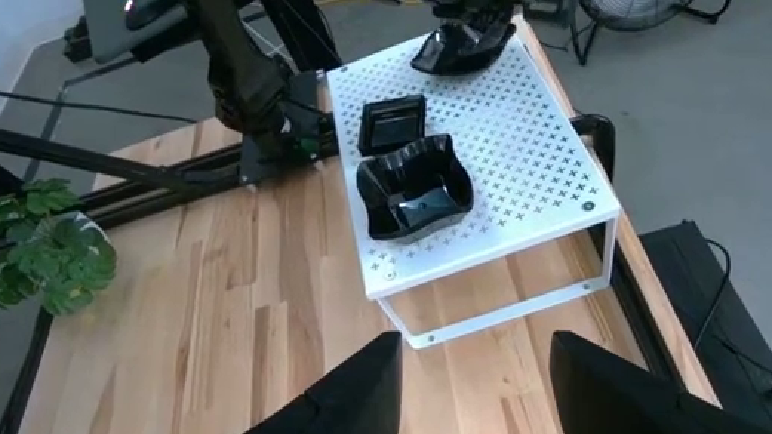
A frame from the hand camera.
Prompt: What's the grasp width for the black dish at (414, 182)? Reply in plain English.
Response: To grasp the black dish at (414, 182), the gripper must open about 88 millimeters.

